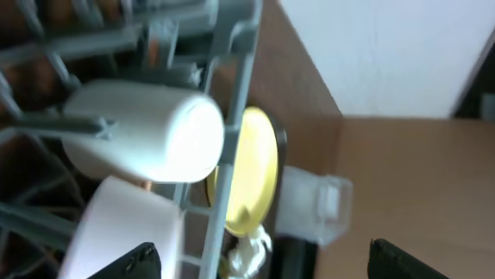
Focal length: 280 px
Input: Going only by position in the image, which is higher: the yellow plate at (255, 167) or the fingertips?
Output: The yellow plate at (255, 167).
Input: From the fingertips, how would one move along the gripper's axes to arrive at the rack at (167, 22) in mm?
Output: 85 mm to the left; 70 mm up; 213 mm forward.
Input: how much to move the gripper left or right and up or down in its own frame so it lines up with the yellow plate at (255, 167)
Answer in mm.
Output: 9 mm to the left; 150 mm down.
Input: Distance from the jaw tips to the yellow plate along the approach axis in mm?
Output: Approx. 342 mm.
